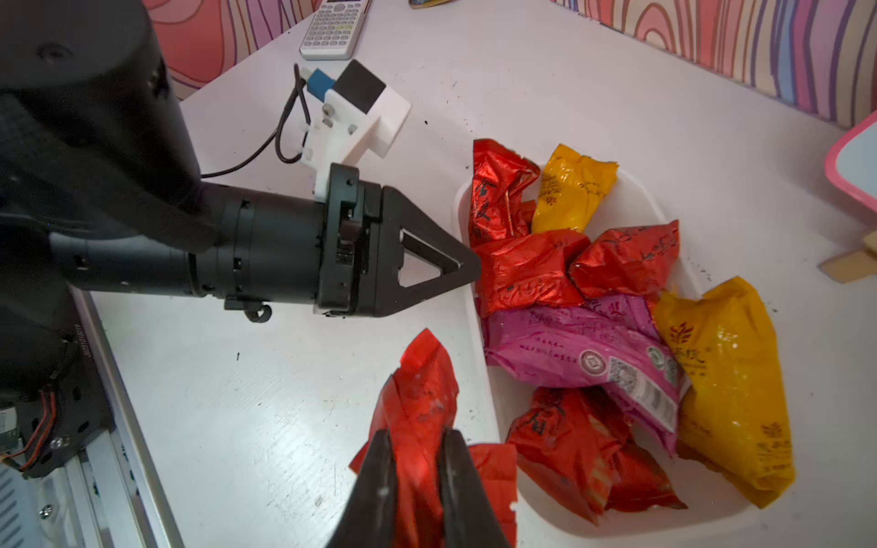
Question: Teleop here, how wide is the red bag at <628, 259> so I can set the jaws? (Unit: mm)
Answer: around 43 mm

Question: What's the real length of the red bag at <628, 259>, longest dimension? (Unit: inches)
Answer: around 2.9 in

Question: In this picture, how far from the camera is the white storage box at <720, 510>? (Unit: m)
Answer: around 0.168 m

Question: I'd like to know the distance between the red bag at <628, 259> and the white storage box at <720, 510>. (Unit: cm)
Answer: around 13.8 cm

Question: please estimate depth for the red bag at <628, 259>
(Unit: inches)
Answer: around 8.1 in

